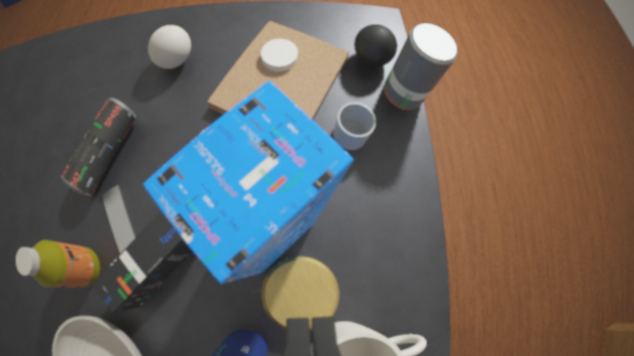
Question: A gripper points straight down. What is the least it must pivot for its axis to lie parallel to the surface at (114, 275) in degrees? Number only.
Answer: 90

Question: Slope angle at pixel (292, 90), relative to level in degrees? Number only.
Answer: 0

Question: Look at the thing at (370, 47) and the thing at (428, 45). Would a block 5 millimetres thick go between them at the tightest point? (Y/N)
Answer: Y

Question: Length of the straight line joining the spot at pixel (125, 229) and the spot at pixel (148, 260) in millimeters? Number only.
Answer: 100

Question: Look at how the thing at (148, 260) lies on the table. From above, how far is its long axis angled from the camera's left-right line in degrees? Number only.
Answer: 48

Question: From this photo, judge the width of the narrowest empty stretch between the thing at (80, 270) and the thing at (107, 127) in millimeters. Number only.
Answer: 68

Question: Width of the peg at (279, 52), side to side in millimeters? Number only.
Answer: 52

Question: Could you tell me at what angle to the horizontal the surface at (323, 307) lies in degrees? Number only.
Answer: 0

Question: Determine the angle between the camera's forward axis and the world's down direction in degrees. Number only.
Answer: 17

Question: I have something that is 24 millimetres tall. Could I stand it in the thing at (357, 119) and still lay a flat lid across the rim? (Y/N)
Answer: Y

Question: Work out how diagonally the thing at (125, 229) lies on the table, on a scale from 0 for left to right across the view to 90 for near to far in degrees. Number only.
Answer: 61

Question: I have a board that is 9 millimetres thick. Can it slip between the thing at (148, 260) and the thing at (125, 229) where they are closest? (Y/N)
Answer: Y

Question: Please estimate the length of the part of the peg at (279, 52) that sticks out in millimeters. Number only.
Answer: 12

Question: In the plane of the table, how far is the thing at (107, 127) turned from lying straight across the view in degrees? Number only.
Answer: 66

